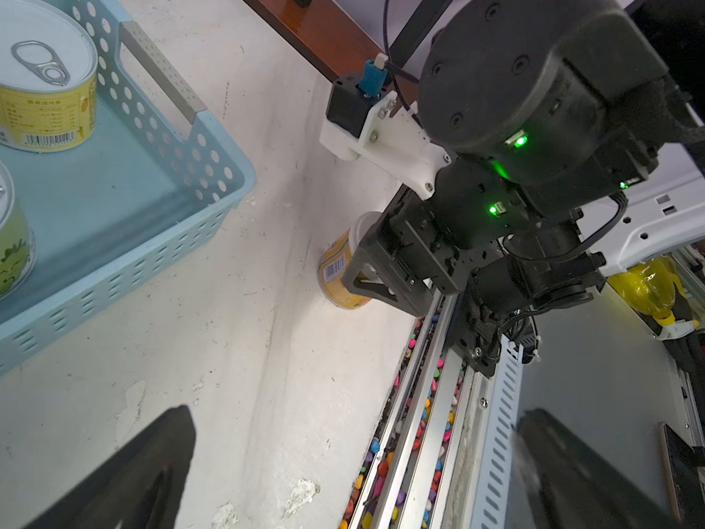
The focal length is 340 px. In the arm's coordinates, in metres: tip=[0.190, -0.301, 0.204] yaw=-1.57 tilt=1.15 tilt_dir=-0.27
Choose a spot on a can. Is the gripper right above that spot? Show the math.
Can: at (21, 55)
Spot straight below the gripper: (216, 461)
Gap right in the picture ≈ -0.178 m
Gap up in the picture ≈ 0.196 m
Picture right, in the arm's axes = (cos(yaw), sin(yaw)) = (cos(-1.57), sin(-1.57)) = (0.001, -1.000)
Picture up, in the arm's axes = (-sin(yaw), cos(yaw)) = (1.000, 0.001)
Move = gap right · picture right + gap up · picture up = -0.178 · (0.001, -1.000) + 0.196 · (1.000, 0.001) = (0.196, 0.178) m
Target = tip + move = (0.190, -0.301) + (0.196, 0.178) = (0.386, -0.123) m
Distance to move = √(0.196² + 0.178²) = 0.265 m
Lined up (within 0.02 m)? 0.265 ≥ 0.02, so no
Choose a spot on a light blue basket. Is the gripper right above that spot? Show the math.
Light blue basket: at (125, 200)
Spot straight below the gripper: (216, 461)
Gap right in the picture ≈ -0.108 m
Gap up in the picture ≈ 0.161 m
Picture right, in the arm's axes = (cos(yaw), sin(yaw)) = (cos(-1.57), sin(-1.57)) = (0.001, -1.000)
Picture up, in the arm's axes = (-sin(yaw), cos(yaw)) = (1.000, 0.001)
Move = gap right · picture right + gap up · picture up = -0.108 · (0.001, -1.000) + 0.161 · (1.000, 0.001) = (0.161, 0.108) m
Target = tip + move = (0.190, -0.301) + (0.161, 0.108) = (0.351, -0.193) m
Distance to move = √(0.161² + 0.108²) = 0.194 m
Lined up (within 0.02 m)? 0.194 ≥ 0.02, so no
